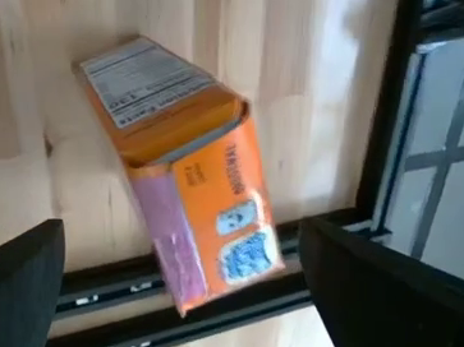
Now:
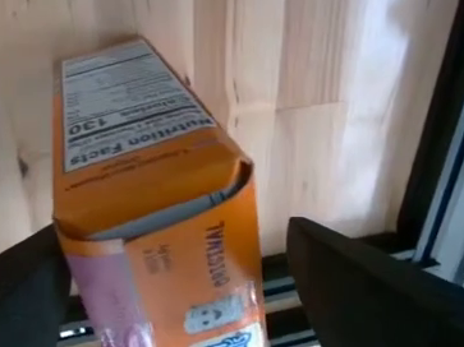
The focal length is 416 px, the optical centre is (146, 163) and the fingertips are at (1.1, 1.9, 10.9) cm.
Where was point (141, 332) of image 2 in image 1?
[187, 236]
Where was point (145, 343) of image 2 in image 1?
[190, 246]
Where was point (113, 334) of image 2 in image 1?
[168, 240]
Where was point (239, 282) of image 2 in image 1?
[252, 191]
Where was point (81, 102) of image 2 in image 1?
[110, 88]
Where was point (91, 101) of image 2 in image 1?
[119, 85]
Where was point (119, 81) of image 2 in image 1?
[136, 69]
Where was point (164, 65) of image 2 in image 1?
[168, 53]
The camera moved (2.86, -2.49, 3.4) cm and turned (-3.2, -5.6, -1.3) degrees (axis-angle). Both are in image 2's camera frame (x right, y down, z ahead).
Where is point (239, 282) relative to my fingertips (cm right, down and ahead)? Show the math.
Same point in image 1: (252, 191)
Lens distortion: small
With the camera's turn undone = (252, 191) rotated by (3.2, 5.6, 1.3) degrees = (296, 171)
Parallax in y = 171 - 282 = -111 px
Pixels from centre = 171 - 163 = 8 px
Depth = (focal length · move down - pixels from centre · move ahead) / parallax = (416 · (-2.49) - 8 · 3.4) / (-111) = (-1035.84 - 27.2) / (-111) = -1063.04 / (-111) = 9.6 cm
Right of the camera = (x - centre x) · depth / focal length = (239 - 146) · 9.6 / 416 = 2.1 cm
Down from the camera = (y - centre y) · depth / focal length = (282 - 163) · 9.6 / 416 = 2.7 cm
From the fingertips = (right, down, depth) - fingertips = (2.1, 2.7, 9.6) - (1.1, 1.9, 10.9) = (1.0, 0.8, -1.3) cm
Between the fingers? yes
